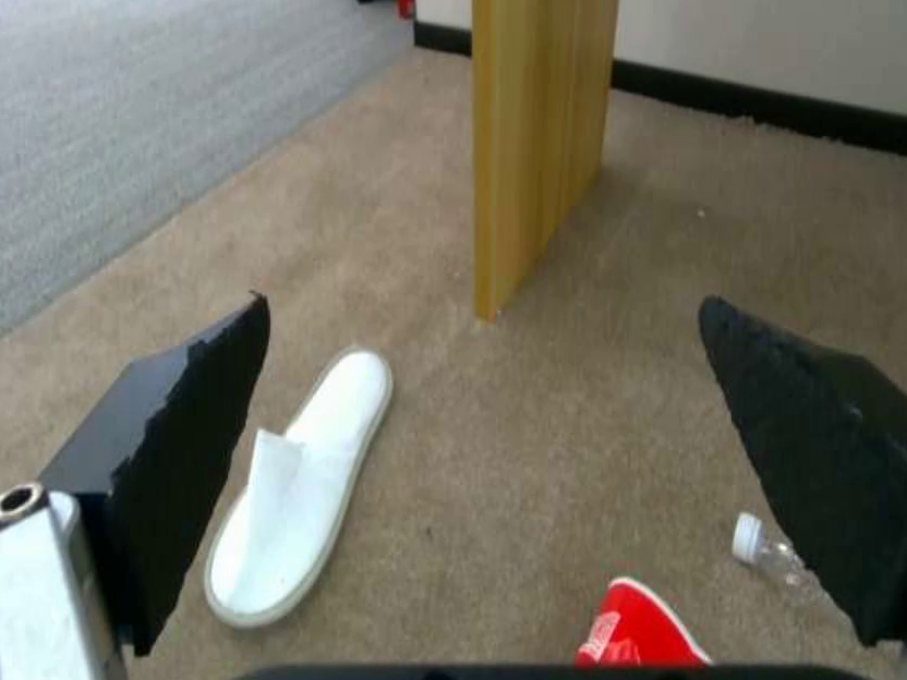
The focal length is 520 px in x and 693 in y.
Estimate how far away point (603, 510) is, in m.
0.506
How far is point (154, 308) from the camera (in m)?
0.744
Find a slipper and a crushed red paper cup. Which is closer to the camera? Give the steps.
Slipper: pixel (275, 541), depth ≈ 46.8 cm
Crushed red paper cup: pixel (638, 631), depth ≈ 39.7 cm
Comparison: 39.7 < 46.8
Closer: crushed red paper cup
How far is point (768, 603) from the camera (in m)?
0.441
